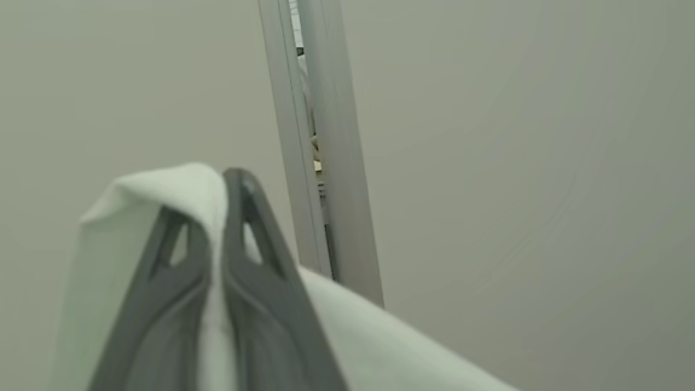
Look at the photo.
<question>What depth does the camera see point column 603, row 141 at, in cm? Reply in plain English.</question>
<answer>The camera is 54.1 cm from point column 603, row 141.</answer>
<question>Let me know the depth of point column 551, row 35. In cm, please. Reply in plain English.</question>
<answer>Approximately 51.2 cm.</answer>
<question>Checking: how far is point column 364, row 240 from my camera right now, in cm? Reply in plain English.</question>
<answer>Depth: 48.2 cm.</answer>
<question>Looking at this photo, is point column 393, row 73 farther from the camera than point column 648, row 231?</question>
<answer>Nope</answer>
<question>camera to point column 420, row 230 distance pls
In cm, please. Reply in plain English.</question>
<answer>About 49.5 cm.</answer>
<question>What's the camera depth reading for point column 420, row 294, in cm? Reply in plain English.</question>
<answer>Point column 420, row 294 sits about 50.1 cm away.</answer>
